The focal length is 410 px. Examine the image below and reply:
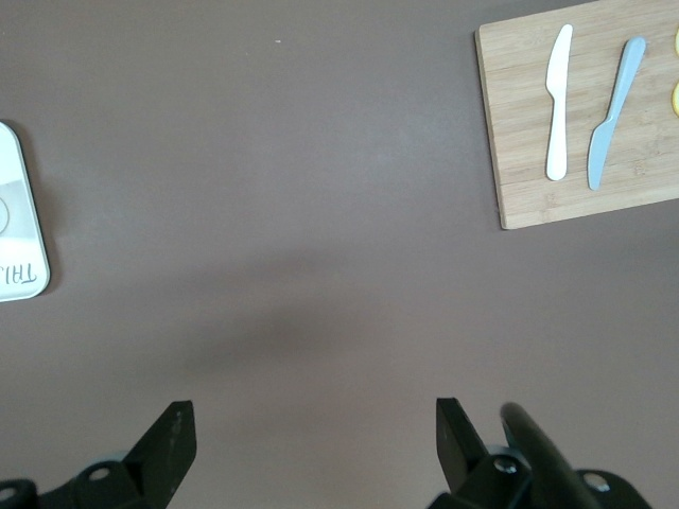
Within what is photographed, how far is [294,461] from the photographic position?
55.2 cm

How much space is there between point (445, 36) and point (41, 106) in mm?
486

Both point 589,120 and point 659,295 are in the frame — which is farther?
point 659,295

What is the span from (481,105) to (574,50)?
0.390 feet

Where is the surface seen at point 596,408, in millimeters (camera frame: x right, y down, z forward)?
(341, 204, 544)

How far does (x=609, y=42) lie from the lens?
0.469 m

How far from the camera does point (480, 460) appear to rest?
0.111 metres

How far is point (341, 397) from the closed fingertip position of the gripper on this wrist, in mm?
396

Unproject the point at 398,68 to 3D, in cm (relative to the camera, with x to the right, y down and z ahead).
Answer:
(6.6, -22.2, 48.2)

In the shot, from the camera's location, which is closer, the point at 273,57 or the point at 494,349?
the point at 273,57

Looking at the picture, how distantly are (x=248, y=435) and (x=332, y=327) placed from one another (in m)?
0.188

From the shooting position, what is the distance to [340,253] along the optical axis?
513mm

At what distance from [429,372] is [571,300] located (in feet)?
0.670

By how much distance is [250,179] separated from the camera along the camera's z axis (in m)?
0.500

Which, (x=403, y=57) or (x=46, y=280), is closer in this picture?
(x=403, y=57)

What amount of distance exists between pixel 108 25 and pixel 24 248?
0.290m

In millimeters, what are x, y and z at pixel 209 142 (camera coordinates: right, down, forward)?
(-160, -137, 494)

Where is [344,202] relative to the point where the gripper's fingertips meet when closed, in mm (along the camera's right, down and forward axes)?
(13, -126, 340)

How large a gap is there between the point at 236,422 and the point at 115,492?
485 millimetres

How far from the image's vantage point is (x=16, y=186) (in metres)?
0.497

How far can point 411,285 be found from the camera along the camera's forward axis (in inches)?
20.42

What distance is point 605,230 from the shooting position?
51.0cm

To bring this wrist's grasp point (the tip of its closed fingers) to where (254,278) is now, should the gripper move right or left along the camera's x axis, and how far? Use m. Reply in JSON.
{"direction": "left", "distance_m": 0.100}

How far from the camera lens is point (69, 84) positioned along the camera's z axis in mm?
483

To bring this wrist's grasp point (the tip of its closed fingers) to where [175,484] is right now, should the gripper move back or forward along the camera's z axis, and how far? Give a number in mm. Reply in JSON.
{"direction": "back", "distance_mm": 33}
